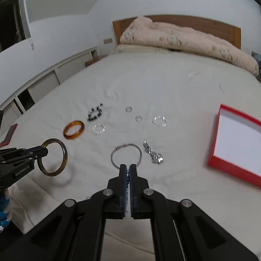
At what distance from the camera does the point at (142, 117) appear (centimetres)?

35.6 cm.

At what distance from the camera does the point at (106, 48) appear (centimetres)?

173.6 cm.

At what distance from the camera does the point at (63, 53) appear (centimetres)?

124.7 cm.

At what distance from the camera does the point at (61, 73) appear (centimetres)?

136.2 cm.

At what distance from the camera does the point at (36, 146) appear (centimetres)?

34.8 cm.

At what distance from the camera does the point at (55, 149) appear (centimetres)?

31.7 cm.

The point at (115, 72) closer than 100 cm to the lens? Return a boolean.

True

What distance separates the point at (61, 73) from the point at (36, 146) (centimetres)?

143.7 cm.

